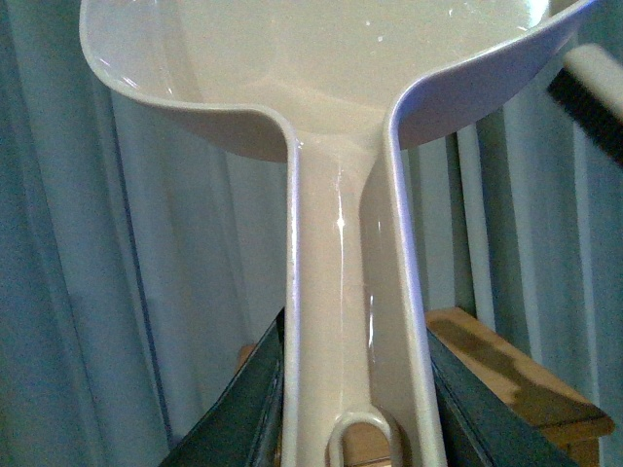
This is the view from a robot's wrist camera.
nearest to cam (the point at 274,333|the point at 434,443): The point at 434,443.
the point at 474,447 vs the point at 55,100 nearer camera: The point at 474,447.
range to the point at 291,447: 69 mm.
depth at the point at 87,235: 661 mm.
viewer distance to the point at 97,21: 167 mm.
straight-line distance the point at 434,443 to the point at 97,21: 200 mm.
